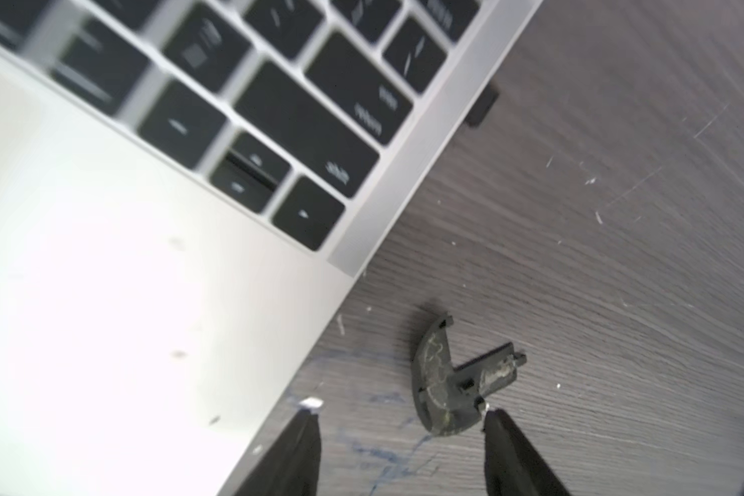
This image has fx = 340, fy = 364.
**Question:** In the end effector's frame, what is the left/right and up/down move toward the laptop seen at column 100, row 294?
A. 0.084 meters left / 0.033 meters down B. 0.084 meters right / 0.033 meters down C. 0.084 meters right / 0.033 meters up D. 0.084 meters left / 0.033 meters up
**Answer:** D

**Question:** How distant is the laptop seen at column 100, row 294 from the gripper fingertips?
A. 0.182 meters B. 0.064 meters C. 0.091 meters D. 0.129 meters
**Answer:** C

